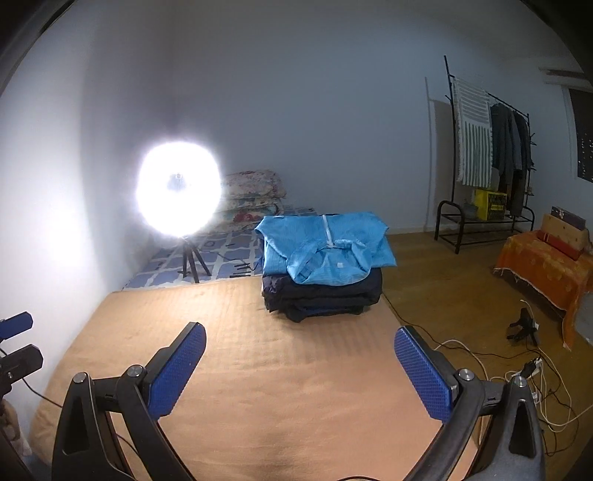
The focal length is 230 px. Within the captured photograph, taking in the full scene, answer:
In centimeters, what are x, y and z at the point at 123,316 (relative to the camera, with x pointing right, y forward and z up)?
(-63.6, 64.8, -22.7)

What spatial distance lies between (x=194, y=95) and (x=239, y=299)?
5.113 ft

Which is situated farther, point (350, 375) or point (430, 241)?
point (430, 241)

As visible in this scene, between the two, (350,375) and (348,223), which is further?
(348,223)

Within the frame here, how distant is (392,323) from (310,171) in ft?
4.550

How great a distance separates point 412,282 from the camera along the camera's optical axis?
1.238m

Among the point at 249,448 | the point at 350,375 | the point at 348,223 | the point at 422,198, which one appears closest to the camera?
the point at 249,448

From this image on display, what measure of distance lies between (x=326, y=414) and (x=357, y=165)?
5.726ft

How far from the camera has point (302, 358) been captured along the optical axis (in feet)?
1.664

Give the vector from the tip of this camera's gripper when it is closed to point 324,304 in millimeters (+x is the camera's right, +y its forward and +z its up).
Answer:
(76, 459, -93)

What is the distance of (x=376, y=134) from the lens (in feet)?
5.222

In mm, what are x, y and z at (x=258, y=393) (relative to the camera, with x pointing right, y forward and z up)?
(-79, 424, -301)

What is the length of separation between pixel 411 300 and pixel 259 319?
855 millimetres

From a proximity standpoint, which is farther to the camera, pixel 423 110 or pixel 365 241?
pixel 423 110

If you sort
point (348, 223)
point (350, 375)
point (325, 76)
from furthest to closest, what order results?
point (325, 76)
point (348, 223)
point (350, 375)

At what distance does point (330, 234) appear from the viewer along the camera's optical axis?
0.589m

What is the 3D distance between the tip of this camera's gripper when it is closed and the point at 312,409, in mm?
376

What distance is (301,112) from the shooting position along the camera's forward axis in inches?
57.62

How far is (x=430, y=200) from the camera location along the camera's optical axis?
192.1cm

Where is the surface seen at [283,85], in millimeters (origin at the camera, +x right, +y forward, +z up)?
(-90, 1348, 1264)

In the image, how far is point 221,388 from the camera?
0.433 meters

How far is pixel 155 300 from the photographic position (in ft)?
2.417

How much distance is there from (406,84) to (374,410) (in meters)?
2.221

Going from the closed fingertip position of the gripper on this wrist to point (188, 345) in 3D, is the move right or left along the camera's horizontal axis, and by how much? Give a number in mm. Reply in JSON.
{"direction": "left", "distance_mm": 55}

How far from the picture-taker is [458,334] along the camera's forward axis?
2.689ft

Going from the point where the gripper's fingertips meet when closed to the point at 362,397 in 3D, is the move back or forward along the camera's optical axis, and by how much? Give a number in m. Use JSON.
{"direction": "forward", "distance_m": 0.264}

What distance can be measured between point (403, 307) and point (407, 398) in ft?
2.486
